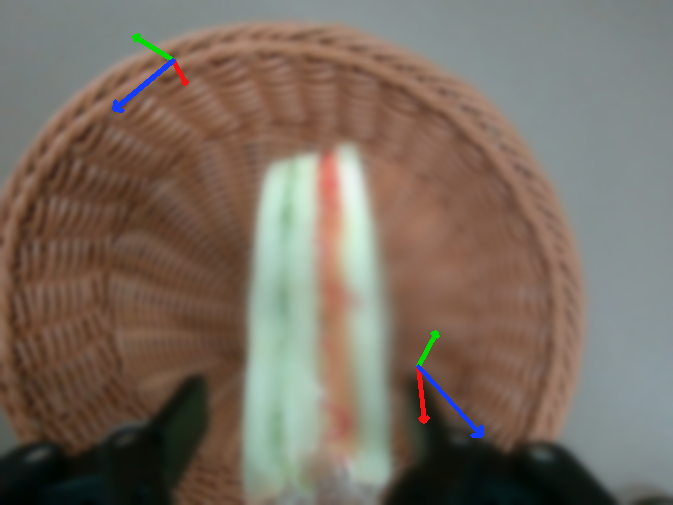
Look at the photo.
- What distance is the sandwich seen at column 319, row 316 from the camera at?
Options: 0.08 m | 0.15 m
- 0.15 m
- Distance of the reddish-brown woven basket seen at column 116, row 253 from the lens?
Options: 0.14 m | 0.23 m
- 0.23 m
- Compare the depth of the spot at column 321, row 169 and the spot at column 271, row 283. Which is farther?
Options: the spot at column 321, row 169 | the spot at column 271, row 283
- the spot at column 321, row 169
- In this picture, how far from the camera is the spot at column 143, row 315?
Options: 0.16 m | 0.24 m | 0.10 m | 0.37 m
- 0.24 m
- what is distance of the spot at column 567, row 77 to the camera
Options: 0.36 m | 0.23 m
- 0.23 m
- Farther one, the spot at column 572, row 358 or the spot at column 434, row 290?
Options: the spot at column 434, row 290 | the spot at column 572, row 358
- the spot at column 434, row 290
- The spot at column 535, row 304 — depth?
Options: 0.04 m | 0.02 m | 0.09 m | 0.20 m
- 0.20 m
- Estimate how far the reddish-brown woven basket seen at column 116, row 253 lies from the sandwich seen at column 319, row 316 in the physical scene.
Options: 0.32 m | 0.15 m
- 0.15 m
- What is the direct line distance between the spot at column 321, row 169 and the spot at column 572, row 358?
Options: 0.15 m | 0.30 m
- 0.15 m
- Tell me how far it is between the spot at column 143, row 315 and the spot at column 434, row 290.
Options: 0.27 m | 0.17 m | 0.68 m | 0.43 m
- 0.17 m
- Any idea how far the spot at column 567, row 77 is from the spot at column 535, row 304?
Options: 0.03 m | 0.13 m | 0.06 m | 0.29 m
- 0.13 m
